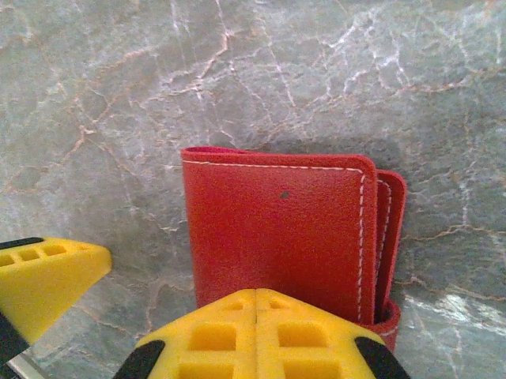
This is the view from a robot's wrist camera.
What's the approach-axis offset to the small red leather-like card holder at x=296, y=225 from the fingertips? Answer in a sentence.
Answer: The approach-axis offset between the TCP and the small red leather-like card holder at x=296, y=225 is 0.9 cm.
How far to the side of the end effector does the small red leather-like card holder at x=296, y=225 lie? Answer in a sentence.
Answer: The horizontal offset in the image from the tool tip to the small red leather-like card holder at x=296, y=225 is 1.1 cm to the right.
wrist view, fingers at the small red leather-like card holder at x=296, y=225, up or down? Answer in a sentence.
Answer: In this camera frame, the fingers aim at the small red leather-like card holder at x=296, y=225 once they move up.
